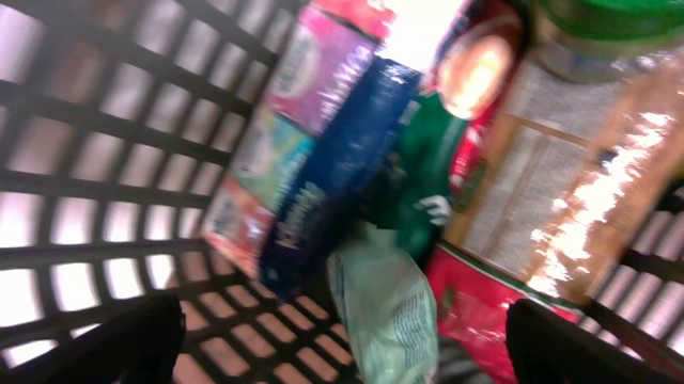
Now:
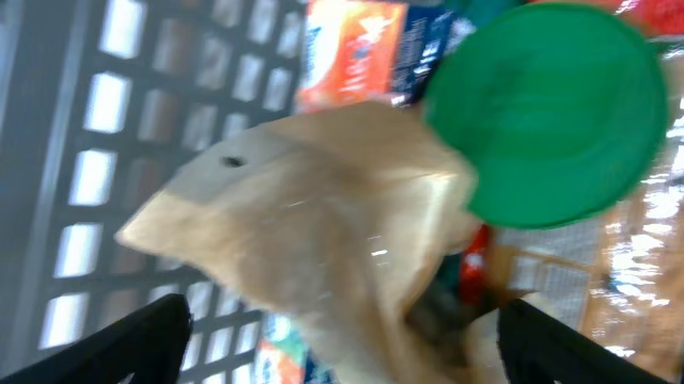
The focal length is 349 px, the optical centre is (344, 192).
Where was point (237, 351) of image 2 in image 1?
[192, 191]
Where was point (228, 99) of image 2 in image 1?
out of view
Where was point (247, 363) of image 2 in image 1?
[198, 208]
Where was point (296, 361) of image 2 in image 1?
[265, 204]
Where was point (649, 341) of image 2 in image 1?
[614, 216]
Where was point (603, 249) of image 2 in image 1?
[606, 128]
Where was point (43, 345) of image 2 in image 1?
out of view
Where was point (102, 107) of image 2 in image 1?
out of view
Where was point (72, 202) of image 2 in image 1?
out of view
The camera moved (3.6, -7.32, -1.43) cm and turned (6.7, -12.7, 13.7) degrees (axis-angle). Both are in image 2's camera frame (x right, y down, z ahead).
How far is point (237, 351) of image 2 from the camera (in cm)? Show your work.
Match in image 1: (192, 191)
Lens distortion: small
Without the rotation = (192, 191) rotated by (-6.7, 12.7, -13.7) degrees = (284, 256)
Disparity in y = 256 - 351 = -95 px
Pixels from centre = 256 - 192 = 64 px
Depth = (focal length * move down - pixels from centre * move ahead) / disparity = (349 * (-7.32) - 64 * (-1.43)) / (-95) = (-2554.68 - (-91.52)) / (-95) = -2463.16 / (-95) = 25.9 cm
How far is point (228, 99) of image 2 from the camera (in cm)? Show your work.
Match in image 1: out of view, so can't triangulate
Estimated depth: about 21.0 cm
